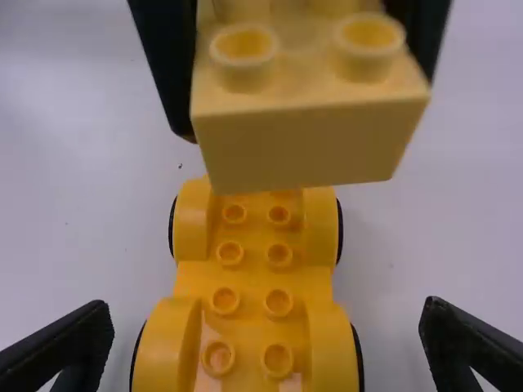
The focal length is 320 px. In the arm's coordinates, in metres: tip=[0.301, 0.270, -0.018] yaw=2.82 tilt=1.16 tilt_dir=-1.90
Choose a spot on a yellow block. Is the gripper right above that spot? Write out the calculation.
Yellow block: at (307, 98)
Going straight down, the gripper lands at: (264, 317)
Offset right in the picture ≈ 0.005 m
Offset up in the picture ≈ 0.005 m
Picture right, in the arm's axes = (cos(yaw), sin(yaw)) = (cos(2.82), sin(2.82)) = (-0.949, 0.316)
Picture up, in the arm's axes = (-sin(yaw), cos(yaw)) = (-0.316, -0.949)
Move = offset right × picture right + offset up × picture up = 0.005 × (-0.949, 0.316) + 0.005 × (-0.316, -0.949) = (-0.006, -0.003) m
New position = tip + move = (0.301, 0.270) + (-0.006, -0.003) = (0.295, 0.267) m
Length of the move = √((-0.006)² + (-0.003)²) = 0.007 m
Lined up (within 0.02 m)? 0.007 < 0.02, so yes
